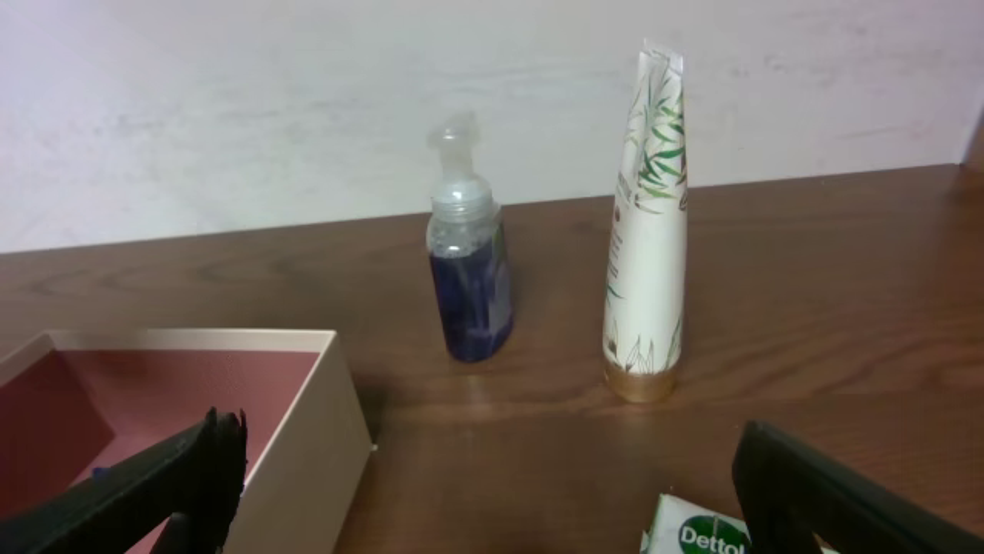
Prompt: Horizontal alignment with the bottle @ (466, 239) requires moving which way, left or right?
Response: Left.

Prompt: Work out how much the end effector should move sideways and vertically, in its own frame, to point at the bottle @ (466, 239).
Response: Left 0.6 in, down 1.7 in.

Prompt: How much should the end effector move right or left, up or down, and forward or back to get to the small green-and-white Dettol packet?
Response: Right 3.5 in, down 4.7 in, forward 3.1 in.

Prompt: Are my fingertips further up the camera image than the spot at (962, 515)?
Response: Yes.

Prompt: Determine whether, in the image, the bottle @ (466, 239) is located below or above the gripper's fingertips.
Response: Above.

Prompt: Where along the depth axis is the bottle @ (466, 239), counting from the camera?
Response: 12.8 in.

